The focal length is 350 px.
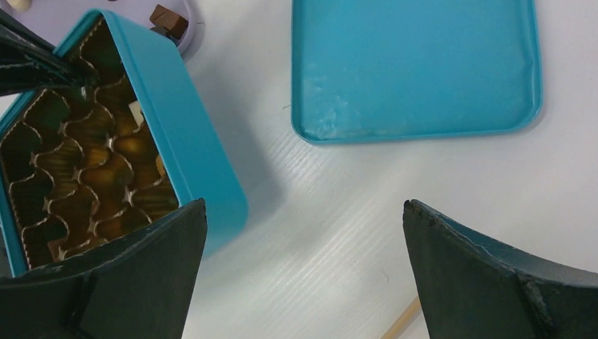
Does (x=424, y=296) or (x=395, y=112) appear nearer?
(x=424, y=296)

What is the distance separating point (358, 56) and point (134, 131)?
0.654 ft

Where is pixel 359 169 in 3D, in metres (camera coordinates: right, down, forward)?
(0.049, 0.000, 0.277)

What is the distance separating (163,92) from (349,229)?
0.169 metres

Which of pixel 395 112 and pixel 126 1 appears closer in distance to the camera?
pixel 395 112

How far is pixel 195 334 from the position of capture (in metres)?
0.300

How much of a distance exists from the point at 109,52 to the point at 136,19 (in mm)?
129

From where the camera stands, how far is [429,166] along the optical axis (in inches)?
10.28

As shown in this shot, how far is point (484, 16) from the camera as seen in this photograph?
26.1 cm

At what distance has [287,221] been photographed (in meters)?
0.289

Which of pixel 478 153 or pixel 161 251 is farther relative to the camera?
pixel 478 153

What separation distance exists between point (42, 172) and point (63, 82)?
0.077m

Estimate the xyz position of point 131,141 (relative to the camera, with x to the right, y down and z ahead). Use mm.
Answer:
(-141, -24, 293)

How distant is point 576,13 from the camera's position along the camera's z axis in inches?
9.65

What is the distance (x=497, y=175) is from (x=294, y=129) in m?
0.160

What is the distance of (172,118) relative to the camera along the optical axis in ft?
0.735

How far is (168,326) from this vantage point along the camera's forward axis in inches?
4.30

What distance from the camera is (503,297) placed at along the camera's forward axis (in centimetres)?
7.3

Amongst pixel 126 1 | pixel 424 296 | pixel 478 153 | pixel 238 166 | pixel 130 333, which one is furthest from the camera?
pixel 126 1

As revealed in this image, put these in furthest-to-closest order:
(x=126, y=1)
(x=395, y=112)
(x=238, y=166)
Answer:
(x=126, y=1) > (x=238, y=166) > (x=395, y=112)

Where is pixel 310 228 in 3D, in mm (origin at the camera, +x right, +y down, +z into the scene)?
(10, 48, 283)

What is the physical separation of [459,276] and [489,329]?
0.055ft

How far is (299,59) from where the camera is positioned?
0.306 meters
